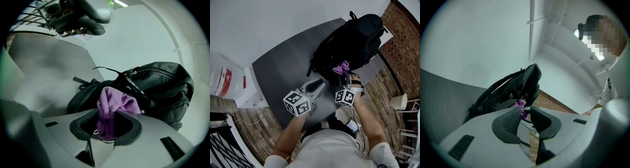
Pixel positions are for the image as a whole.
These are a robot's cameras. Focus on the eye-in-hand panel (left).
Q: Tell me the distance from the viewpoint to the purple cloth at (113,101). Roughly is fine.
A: Looks like 11 cm.
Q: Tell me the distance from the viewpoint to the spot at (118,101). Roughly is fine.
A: Looks like 11 cm.
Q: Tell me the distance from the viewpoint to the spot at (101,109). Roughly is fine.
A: Looks like 10 cm.
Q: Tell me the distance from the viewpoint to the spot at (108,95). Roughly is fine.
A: Looks like 11 cm.
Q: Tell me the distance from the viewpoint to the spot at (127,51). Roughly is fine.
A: Looks like 52 cm.
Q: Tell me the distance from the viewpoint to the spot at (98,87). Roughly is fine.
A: Looks like 17 cm.
